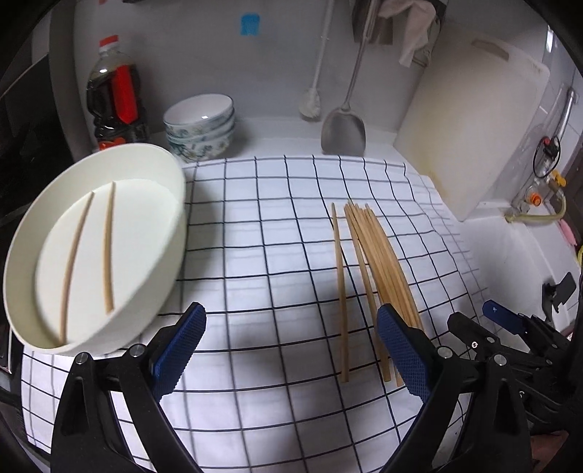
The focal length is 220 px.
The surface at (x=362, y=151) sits 402 millimeters from the camera.
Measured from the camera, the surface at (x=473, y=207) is 329 millimeters away.
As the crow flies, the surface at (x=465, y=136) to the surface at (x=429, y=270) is 281 millimeters.
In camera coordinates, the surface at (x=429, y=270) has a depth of 272 millimeters.
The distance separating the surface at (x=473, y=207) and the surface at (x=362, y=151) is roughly 253 millimeters.
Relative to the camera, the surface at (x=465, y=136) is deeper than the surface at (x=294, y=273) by 51 millimeters.
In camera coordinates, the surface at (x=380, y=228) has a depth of 298 millimeters.
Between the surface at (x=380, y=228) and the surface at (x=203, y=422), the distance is 314 millimeters.
